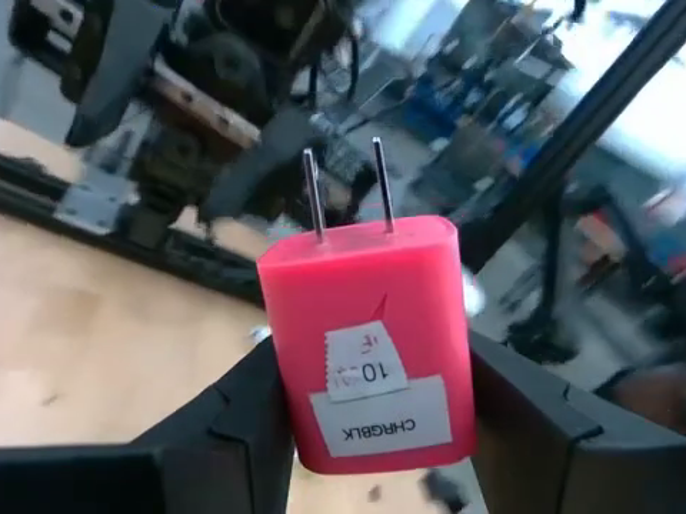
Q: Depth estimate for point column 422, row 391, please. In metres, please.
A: 0.078 m
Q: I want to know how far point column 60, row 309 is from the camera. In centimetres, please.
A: 38.7 cm
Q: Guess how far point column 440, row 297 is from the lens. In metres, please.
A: 0.075 m
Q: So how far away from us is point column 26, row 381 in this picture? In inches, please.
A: 12.7 in
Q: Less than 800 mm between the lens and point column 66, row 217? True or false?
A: True
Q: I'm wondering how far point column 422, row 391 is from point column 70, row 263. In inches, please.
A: 17.7 in
